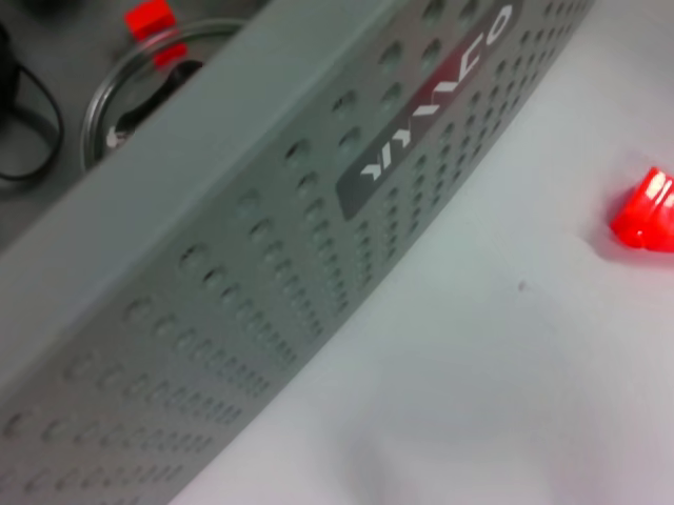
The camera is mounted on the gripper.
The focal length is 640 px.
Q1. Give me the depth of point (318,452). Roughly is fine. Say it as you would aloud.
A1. Twenty centimetres.

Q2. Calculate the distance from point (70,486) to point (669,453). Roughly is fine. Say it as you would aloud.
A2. Seventeen centimetres.

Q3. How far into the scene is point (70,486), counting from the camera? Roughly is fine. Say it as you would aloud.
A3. Eleven centimetres.

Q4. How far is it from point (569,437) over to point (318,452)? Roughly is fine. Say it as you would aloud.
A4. Eight centimetres.

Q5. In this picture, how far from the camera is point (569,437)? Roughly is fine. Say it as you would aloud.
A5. Twenty centimetres.

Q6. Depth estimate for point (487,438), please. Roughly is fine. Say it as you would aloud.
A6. Twenty centimetres.

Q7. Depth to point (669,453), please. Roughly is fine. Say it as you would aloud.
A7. Twenty centimetres.

